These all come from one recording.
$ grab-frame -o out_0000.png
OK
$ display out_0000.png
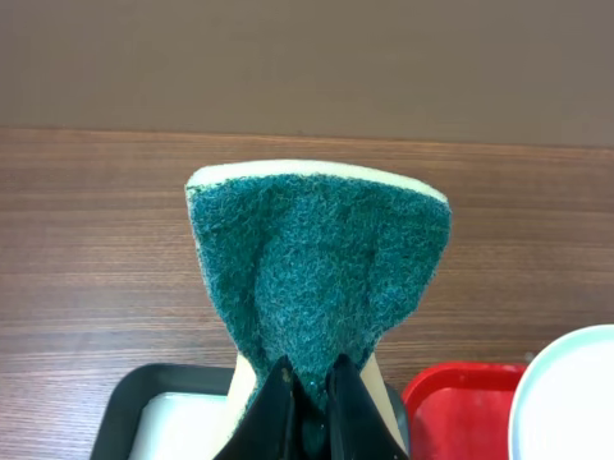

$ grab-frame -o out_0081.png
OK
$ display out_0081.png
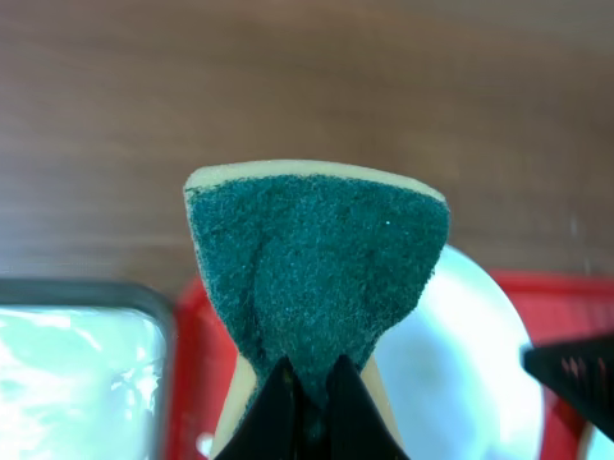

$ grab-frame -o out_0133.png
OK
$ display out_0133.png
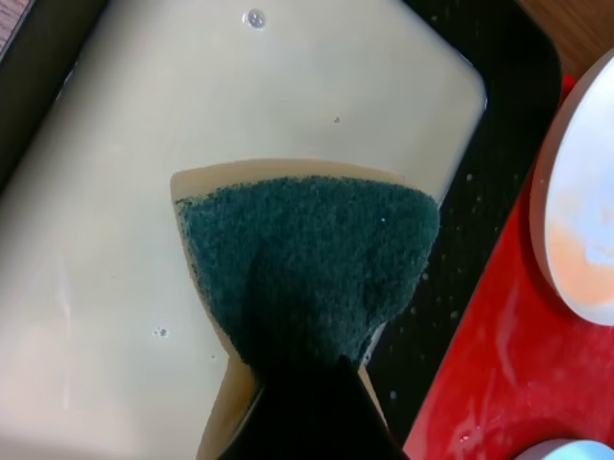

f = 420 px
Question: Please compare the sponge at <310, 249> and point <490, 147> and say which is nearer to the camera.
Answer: sponge at <310, 249>

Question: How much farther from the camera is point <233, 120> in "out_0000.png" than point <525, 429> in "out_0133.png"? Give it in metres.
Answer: 0.191

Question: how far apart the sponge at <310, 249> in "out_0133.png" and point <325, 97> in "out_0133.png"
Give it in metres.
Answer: 0.117

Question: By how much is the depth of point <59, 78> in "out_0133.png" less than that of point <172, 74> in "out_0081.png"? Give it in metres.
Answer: 0.171

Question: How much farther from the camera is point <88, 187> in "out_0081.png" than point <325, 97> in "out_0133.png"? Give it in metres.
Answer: 0.086

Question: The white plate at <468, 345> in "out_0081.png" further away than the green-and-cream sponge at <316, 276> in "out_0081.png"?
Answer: yes

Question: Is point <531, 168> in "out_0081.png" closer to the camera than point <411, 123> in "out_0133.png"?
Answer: no

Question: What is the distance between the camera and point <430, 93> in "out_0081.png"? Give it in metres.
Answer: 0.370

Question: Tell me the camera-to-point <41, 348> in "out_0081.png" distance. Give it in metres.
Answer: 0.228

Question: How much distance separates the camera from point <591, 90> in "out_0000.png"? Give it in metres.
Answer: 0.399

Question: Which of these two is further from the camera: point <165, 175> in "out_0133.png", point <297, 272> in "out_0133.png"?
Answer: point <165, 175> in "out_0133.png"

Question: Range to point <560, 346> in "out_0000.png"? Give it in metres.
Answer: 0.276

